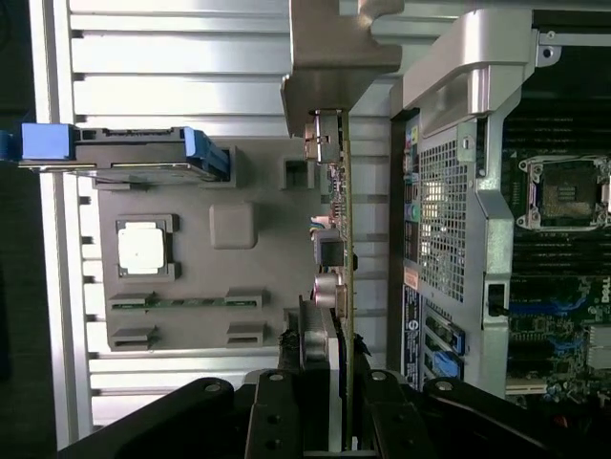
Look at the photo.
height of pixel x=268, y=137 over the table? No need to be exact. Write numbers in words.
zero centimetres
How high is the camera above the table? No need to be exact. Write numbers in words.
thirty-eight centimetres
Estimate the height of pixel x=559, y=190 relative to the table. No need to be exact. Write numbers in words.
two centimetres
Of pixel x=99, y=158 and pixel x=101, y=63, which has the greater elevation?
pixel x=99, y=158
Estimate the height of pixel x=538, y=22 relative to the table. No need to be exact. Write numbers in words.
seventeen centimetres
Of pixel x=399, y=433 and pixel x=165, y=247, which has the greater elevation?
pixel x=399, y=433
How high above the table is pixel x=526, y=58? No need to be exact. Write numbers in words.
seventeen centimetres
